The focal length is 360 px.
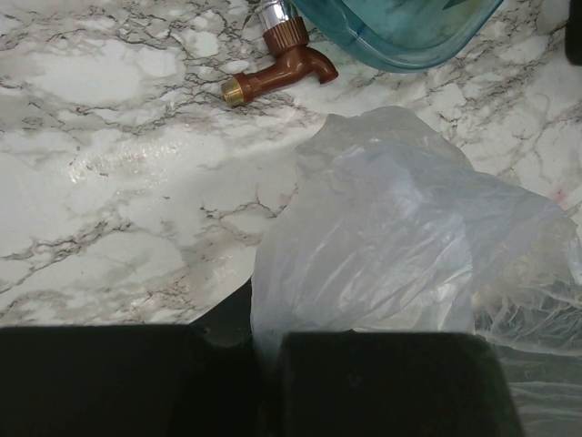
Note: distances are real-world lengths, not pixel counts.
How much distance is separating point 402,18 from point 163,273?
13.65 inches

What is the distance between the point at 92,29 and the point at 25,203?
0.152m

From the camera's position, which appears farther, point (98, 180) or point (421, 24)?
point (421, 24)

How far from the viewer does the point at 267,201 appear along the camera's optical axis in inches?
13.73

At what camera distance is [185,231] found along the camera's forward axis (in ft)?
1.083

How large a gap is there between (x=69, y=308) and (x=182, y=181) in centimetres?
14.8

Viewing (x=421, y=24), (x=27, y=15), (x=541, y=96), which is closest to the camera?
(x=27, y=15)

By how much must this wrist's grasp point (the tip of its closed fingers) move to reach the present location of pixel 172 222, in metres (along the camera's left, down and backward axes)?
(0.104, -0.019, -0.176)

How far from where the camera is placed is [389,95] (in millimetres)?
372

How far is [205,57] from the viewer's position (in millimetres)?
314

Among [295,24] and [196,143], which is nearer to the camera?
[295,24]

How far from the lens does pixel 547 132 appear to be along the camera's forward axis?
0.443 m

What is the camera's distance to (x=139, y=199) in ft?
1.032

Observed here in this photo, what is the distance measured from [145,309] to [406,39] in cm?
37.2

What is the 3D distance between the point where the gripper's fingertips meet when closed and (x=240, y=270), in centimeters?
20.9

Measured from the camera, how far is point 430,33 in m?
0.366

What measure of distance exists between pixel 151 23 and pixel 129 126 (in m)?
0.088

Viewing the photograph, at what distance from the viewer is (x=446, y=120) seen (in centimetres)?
39.6

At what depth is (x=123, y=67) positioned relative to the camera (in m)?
0.296

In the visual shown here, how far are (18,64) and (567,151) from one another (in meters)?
0.600

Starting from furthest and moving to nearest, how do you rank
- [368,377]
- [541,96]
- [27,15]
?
[541,96] > [27,15] > [368,377]

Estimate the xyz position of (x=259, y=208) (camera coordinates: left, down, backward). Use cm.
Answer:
(3.3, -1.4, -34.8)

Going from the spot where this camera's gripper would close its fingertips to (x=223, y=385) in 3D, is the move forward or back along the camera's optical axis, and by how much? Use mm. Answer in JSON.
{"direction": "back", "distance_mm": 98}

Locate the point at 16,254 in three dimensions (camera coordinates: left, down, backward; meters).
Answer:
(0.230, 0.026, -0.292)

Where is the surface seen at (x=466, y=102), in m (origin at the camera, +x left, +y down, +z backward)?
(-0.196, -0.136, -0.401)

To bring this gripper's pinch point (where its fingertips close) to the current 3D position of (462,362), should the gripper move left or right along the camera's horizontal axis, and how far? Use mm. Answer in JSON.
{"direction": "right", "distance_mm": 21}
